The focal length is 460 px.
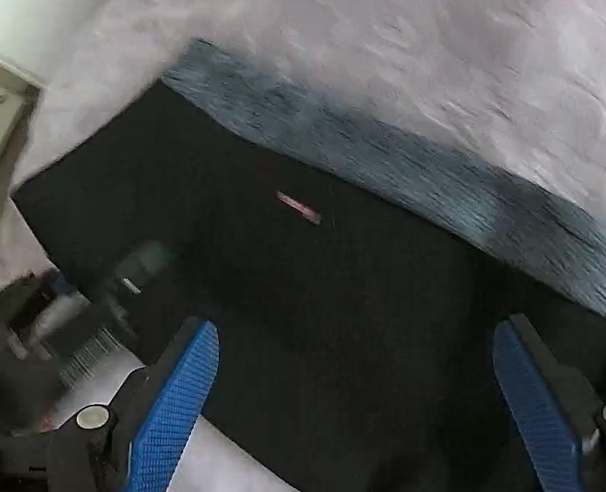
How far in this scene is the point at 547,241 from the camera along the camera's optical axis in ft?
0.64

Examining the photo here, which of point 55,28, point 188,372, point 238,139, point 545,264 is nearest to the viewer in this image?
point 188,372

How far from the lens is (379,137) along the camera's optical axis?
0.776 ft

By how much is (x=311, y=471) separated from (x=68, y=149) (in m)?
0.30

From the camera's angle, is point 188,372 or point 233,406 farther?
point 233,406

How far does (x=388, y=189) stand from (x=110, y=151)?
208 millimetres

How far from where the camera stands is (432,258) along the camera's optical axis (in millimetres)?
217

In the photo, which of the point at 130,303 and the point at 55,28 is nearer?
the point at 130,303

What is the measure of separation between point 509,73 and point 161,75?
0.23 m

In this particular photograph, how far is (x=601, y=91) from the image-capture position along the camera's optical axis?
7.62 inches

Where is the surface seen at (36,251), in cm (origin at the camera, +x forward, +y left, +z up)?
(34.2, 22.4, -0.9)

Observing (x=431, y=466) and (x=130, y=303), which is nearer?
(x=431, y=466)

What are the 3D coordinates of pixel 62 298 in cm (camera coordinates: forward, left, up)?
(23.2, 13.5, -3.2)

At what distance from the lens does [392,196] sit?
229 millimetres

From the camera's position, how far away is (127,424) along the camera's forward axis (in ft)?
0.27

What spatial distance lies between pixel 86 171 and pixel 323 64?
7.77 inches

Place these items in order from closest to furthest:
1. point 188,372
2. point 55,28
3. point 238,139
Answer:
point 188,372
point 238,139
point 55,28

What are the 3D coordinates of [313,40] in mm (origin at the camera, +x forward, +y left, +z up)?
(266, -4, 126)

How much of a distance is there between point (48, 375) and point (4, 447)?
0.466 feet

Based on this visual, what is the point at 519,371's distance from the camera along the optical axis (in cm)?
9.3

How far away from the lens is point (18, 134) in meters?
1.32

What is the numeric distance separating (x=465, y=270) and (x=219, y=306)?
5.34 inches

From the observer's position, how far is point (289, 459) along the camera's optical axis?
0.773ft
